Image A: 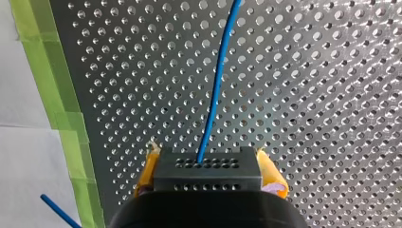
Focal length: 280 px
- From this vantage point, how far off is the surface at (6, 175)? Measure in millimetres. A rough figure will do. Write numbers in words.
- four hundred fifty-eight millimetres
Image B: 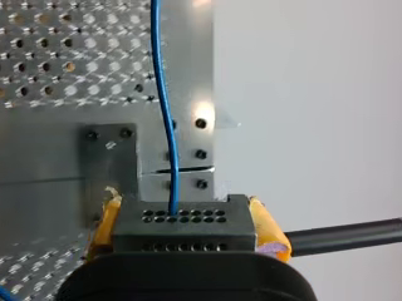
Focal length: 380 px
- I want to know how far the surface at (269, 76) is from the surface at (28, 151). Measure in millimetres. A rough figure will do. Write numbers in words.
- two hundred fifty millimetres
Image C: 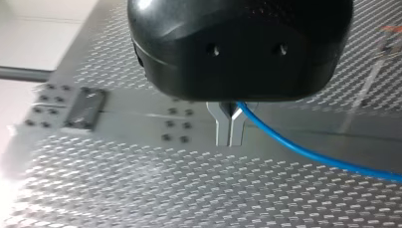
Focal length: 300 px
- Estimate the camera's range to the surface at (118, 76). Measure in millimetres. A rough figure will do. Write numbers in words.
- six hundred ten millimetres
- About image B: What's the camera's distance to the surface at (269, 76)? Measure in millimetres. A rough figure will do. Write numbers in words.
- four hundred six millimetres
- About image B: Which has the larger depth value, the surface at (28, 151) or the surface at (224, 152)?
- the surface at (224, 152)
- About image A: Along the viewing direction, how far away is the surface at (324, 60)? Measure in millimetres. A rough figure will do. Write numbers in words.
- three hundred seventeen millimetres
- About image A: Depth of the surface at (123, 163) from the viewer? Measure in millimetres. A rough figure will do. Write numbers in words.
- four hundred ten millimetres
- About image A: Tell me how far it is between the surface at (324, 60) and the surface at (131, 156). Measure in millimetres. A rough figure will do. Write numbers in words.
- two hundred seventy-six millimetres
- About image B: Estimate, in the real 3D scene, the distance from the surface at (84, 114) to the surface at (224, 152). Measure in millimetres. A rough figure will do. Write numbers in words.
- one hundred fifty-five millimetres
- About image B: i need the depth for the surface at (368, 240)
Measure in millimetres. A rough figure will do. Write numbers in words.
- four hundred seventy-three millimetres
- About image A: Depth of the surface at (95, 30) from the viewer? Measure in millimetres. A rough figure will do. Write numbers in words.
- three hundred thirty-three millimetres
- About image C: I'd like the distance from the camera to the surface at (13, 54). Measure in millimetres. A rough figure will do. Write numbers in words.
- one thousand seven hundred ninety-two millimetres
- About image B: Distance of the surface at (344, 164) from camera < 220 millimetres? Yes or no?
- no
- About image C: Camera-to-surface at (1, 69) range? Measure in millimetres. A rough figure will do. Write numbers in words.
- six hundred sixty-eight millimetres
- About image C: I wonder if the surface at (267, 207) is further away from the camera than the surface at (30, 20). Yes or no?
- no
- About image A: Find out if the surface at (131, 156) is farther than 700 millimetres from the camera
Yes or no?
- no
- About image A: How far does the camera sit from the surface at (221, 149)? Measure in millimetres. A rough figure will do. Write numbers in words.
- three hundred eighty-three millimetres
